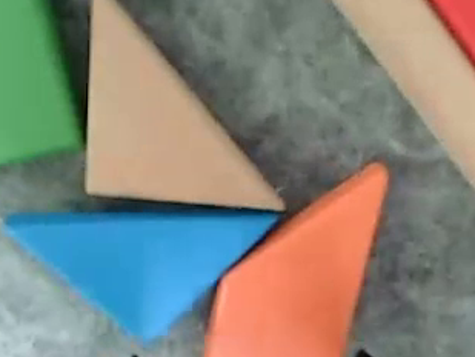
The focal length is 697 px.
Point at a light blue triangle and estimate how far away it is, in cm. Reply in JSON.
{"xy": [142, 257], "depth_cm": 12.1}
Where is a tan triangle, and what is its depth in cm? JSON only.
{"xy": [148, 125], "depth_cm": 11.5}
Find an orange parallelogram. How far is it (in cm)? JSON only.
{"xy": [282, 320], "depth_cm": 12.4}
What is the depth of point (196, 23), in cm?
11.9
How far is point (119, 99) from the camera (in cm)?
11.5
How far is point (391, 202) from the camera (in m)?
0.13
